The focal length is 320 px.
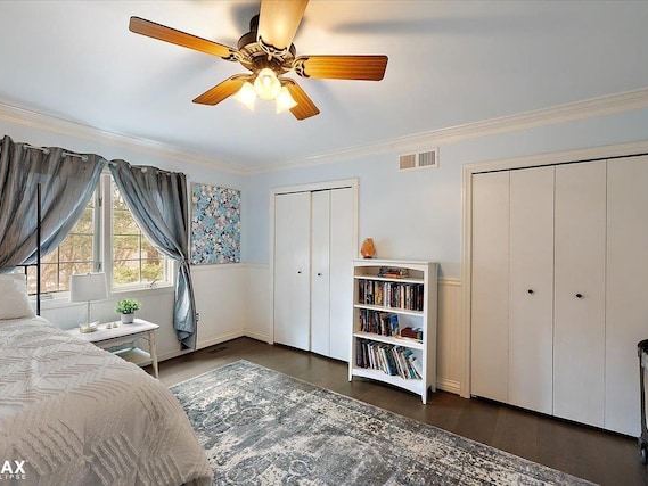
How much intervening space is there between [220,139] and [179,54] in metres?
1.44

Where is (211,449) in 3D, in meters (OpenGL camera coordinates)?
(-0.72, -1.31, -1.99)

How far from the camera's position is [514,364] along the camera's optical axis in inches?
104

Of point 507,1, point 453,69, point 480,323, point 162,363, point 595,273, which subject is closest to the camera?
point 507,1

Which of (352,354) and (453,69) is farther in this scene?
(352,354)

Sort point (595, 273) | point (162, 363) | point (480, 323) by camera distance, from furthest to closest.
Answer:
point (162, 363)
point (480, 323)
point (595, 273)

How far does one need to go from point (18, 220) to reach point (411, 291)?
10.8 ft

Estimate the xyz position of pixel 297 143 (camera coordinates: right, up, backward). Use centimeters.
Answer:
(-28, 104, -332)

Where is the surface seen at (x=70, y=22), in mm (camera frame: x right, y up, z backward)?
(-1212, 1054, -1470)

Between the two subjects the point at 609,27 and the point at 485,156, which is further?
the point at 485,156

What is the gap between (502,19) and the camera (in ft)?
4.91

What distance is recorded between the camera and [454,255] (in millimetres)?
2900

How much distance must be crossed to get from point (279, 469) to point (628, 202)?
2908 millimetres

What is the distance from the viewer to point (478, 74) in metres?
1.97

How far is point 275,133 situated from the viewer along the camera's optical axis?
2996mm

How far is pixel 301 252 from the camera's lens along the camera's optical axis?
3.89 meters

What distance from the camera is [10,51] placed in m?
1.69

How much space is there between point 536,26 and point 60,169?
3.47 metres

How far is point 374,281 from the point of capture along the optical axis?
3.15 meters

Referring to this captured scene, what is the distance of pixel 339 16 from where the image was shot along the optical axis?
1468mm

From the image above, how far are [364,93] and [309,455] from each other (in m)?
2.41

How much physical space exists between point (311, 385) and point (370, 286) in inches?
42.9

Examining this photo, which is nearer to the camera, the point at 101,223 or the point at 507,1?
the point at 507,1
